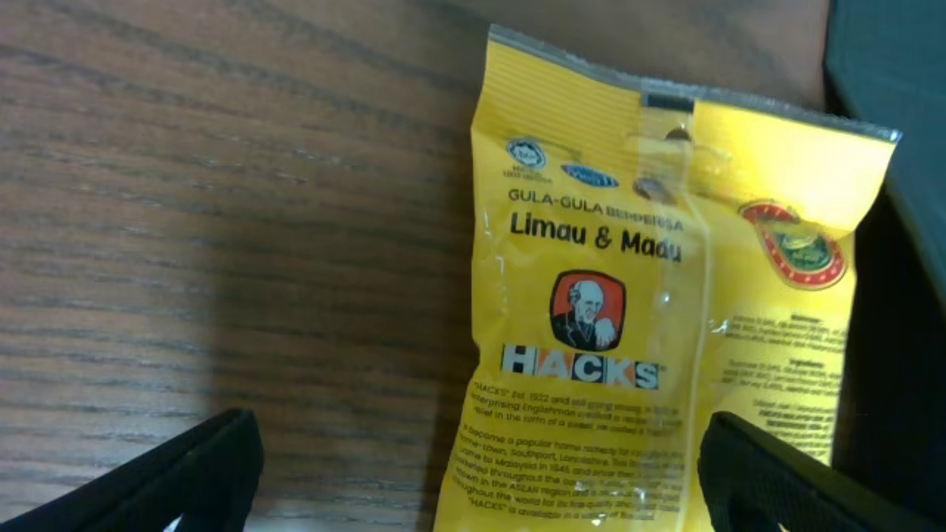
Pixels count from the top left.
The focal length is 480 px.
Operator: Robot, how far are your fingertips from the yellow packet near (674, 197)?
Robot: Roughly 0.073 m.
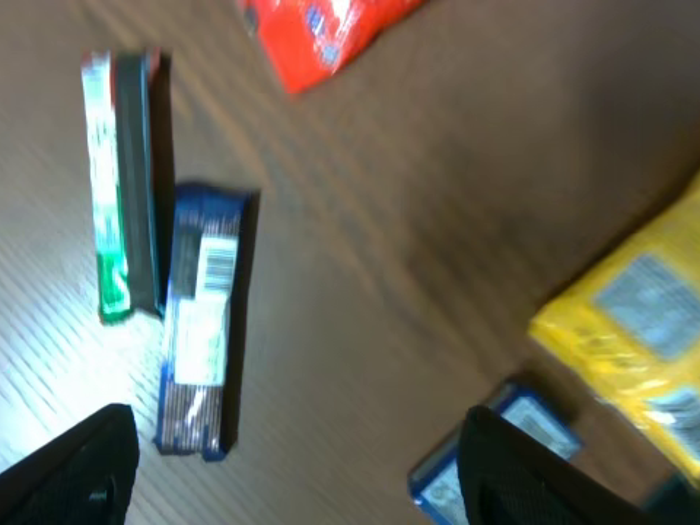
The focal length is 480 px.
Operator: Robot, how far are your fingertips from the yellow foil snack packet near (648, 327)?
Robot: Roughly 0.201 m.
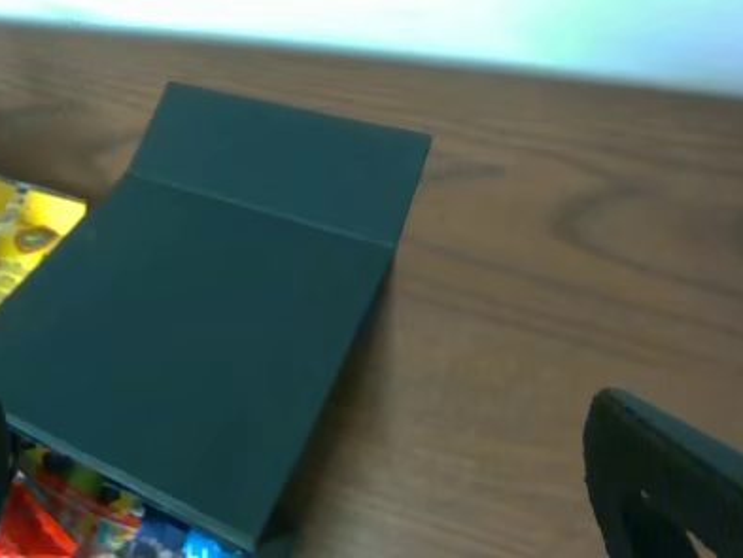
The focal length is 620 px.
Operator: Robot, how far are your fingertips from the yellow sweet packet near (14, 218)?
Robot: Roughly 0.387 m.
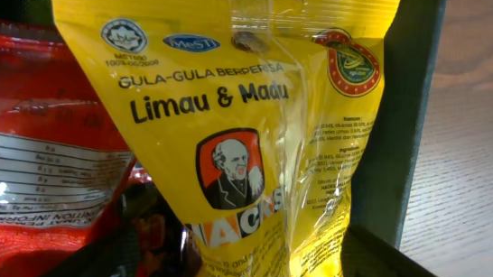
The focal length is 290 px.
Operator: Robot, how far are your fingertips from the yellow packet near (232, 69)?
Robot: Roughly 0.055 m.
